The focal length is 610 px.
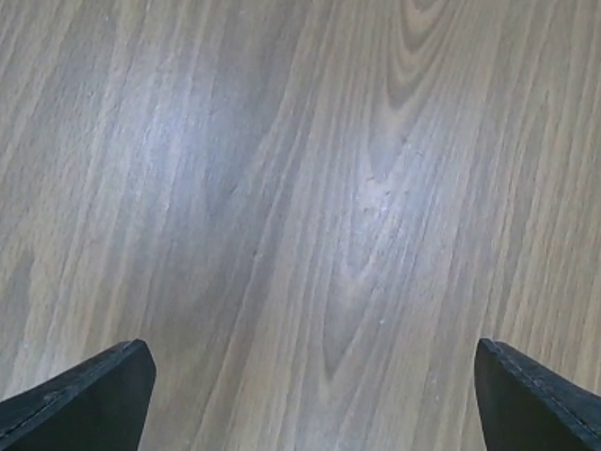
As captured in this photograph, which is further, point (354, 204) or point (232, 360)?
point (354, 204)

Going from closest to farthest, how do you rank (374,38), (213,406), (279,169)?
(213,406) < (279,169) < (374,38)

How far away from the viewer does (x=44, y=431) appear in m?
0.096

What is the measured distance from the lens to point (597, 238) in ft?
0.981

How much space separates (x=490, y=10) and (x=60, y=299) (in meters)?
0.240

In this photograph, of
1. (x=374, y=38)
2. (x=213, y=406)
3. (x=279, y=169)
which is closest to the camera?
(x=213, y=406)

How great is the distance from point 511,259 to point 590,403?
0.198m

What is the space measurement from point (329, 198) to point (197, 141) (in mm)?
61

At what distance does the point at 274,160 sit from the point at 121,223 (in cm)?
6.9

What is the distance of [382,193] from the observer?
0.278 meters

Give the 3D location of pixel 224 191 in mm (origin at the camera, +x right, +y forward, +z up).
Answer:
(-32, 263, 14)

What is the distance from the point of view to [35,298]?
0.788 ft

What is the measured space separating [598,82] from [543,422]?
265 millimetres

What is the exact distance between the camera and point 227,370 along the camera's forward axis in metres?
0.251

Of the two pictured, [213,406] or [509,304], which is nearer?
[213,406]

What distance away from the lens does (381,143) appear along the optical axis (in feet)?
0.925

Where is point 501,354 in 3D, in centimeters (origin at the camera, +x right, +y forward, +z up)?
(4.3, 12.8, -2.8)

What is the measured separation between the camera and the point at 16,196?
0.805ft

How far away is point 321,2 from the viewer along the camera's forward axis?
0.287 m

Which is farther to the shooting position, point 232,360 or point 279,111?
point 279,111

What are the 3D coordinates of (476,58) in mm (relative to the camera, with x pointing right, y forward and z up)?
(85, 300, 80)

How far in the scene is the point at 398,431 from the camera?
262mm

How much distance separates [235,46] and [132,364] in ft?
0.574
